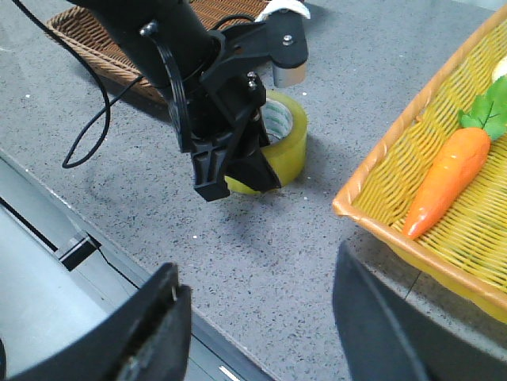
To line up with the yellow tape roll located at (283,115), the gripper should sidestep right.
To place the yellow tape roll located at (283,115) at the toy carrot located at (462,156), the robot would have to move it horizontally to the right in the image.
